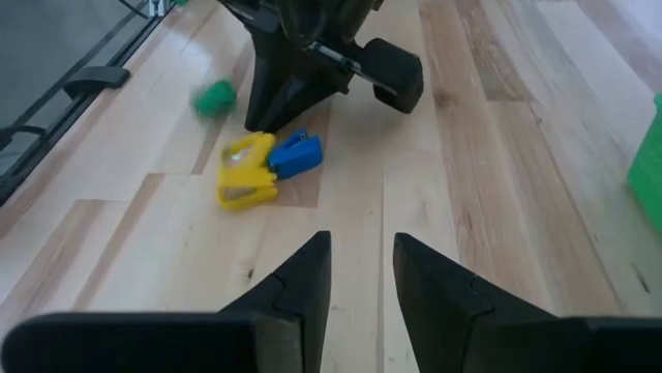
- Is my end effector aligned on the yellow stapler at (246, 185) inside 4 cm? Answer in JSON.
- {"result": false}
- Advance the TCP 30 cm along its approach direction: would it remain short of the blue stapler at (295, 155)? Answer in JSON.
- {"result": false}
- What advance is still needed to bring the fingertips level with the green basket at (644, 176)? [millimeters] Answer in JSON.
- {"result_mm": 95}
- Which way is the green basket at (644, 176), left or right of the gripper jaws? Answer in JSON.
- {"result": "right"}
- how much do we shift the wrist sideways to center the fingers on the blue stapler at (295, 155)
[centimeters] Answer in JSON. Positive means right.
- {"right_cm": -3.6}
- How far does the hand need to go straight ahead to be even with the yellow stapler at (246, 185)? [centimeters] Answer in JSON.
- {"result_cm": 11.3}
